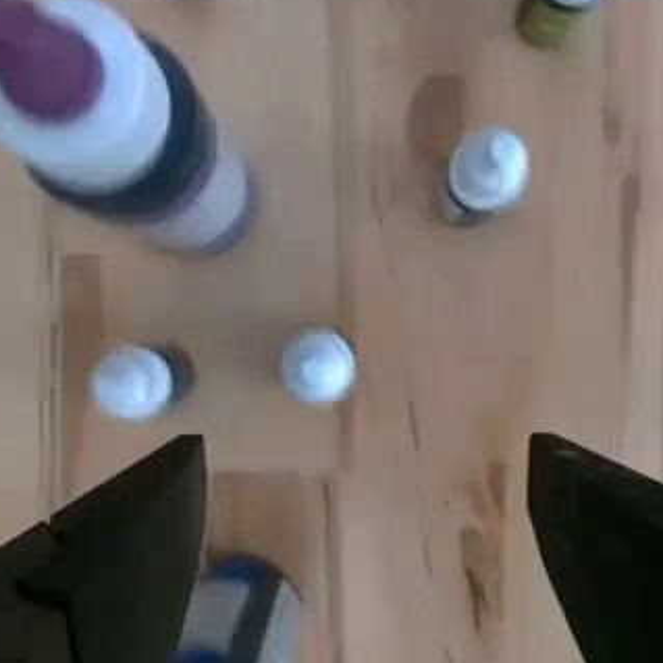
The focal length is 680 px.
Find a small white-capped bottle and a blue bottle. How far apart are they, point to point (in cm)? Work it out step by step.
Small white-capped bottle: pixel (319, 364), depth ≈ 16.1 cm
Blue bottle: pixel (248, 632), depth ≈ 15.1 cm
Offset in the image plane ≈ 6.2 cm
Depth offset = 16.1 − 15.1 = 1.0 cm
Straight-line distance = √(offset in the image plane² + depth offset²) = √(6.2² + 1.0²) = 6.3 cm
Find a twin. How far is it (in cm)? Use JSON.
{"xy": [136, 381], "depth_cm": 16.0}
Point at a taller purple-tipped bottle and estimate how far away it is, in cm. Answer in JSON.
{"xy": [102, 111], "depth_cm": 10.0}
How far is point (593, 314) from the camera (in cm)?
19.2
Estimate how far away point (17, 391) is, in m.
0.20
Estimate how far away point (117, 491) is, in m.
0.08
